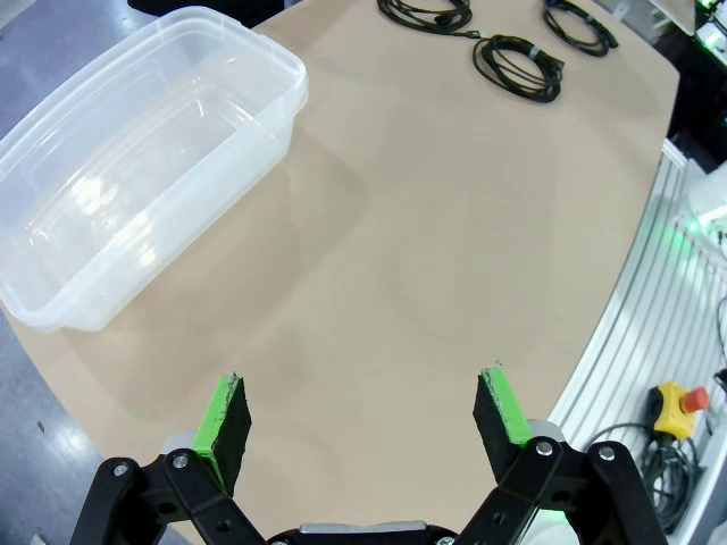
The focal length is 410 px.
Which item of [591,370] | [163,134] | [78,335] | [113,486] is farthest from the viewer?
[591,370]

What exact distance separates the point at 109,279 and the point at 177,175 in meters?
0.17

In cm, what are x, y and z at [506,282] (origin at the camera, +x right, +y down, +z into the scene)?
(15.2, 0.4, 41.9)

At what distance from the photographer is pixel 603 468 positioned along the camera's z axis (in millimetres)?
81

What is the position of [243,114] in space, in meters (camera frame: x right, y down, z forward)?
(-0.138, -0.191, 0.439)

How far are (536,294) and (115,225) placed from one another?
457mm

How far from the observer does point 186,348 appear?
1.166 ft

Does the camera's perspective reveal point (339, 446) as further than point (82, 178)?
No

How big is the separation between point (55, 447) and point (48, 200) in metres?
1.12

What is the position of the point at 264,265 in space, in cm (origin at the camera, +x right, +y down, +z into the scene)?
(-9.5, -1.3, 39.1)

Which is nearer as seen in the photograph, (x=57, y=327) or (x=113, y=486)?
(x=113, y=486)

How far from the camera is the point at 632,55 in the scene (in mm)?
638

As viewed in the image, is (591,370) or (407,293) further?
(591,370)

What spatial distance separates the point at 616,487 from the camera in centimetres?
7.4

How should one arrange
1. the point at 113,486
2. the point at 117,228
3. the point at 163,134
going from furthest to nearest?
1. the point at 163,134
2. the point at 117,228
3. the point at 113,486

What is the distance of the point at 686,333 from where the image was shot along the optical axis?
0.60 meters

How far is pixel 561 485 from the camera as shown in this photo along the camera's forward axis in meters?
0.09

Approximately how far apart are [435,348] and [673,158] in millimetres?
848

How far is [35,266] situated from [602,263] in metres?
0.65

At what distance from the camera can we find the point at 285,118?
35.0 cm

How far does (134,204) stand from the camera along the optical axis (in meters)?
0.39

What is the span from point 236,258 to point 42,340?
0.23 meters

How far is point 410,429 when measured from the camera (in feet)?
1.17
